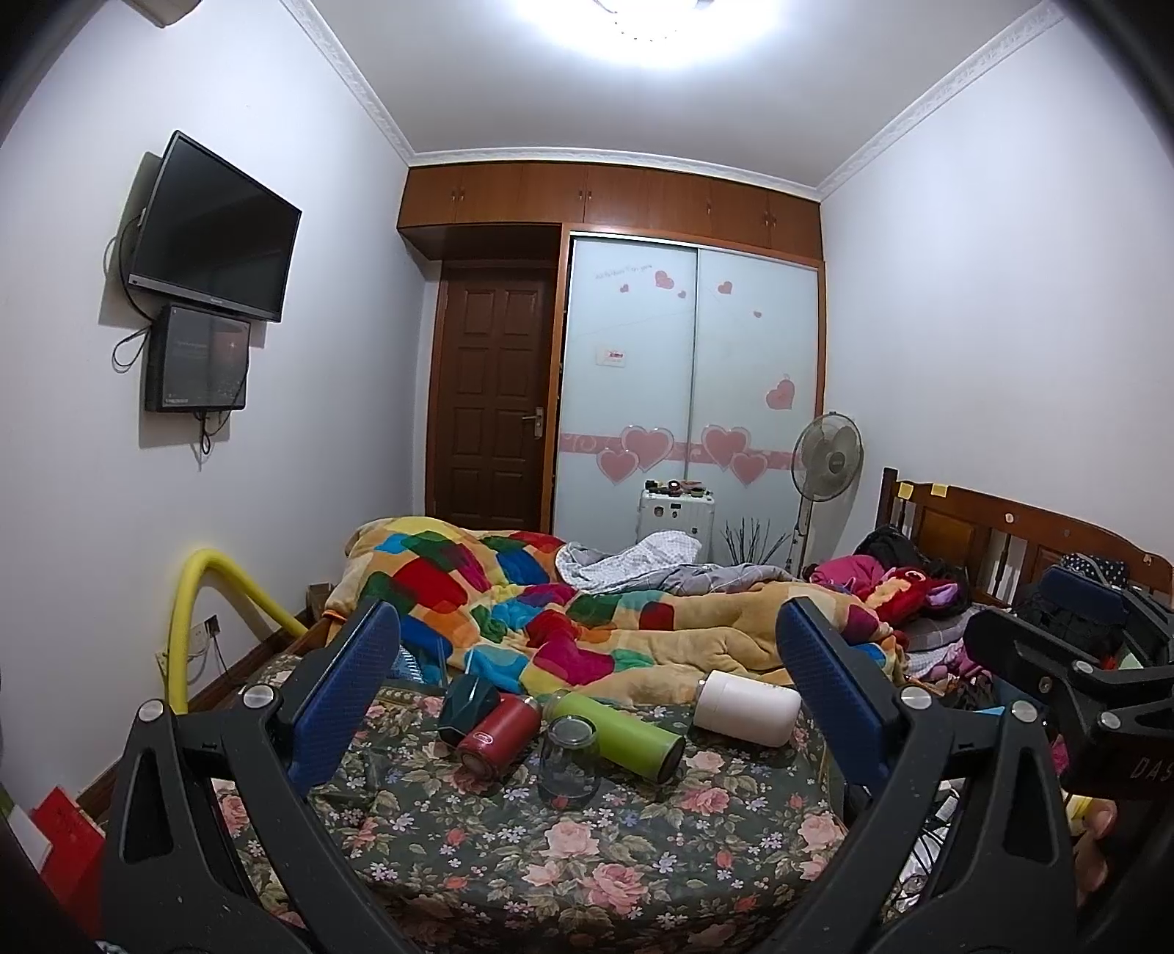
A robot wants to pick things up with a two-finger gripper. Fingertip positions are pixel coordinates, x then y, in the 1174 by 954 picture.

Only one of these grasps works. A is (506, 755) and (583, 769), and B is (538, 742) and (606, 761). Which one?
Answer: B

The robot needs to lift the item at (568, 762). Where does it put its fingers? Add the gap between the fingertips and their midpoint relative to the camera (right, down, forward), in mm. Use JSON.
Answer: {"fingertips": [[534, 750], [608, 753]], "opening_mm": 84, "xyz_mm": [-18, 314, 439]}

